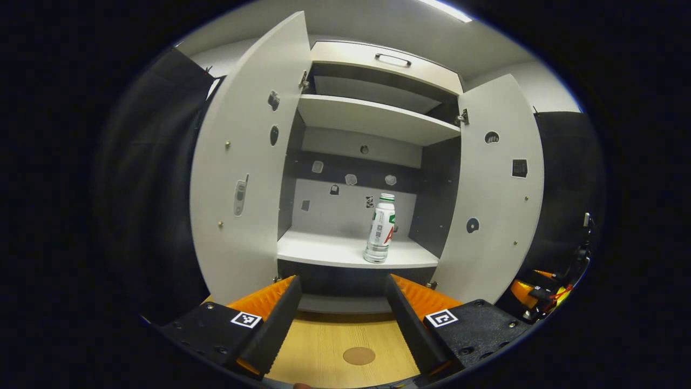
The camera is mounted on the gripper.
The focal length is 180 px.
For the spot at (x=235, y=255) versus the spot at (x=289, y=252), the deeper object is the spot at (x=289, y=252).
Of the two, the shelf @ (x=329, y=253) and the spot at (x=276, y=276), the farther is the shelf @ (x=329, y=253).
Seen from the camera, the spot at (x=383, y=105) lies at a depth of 15 inches.
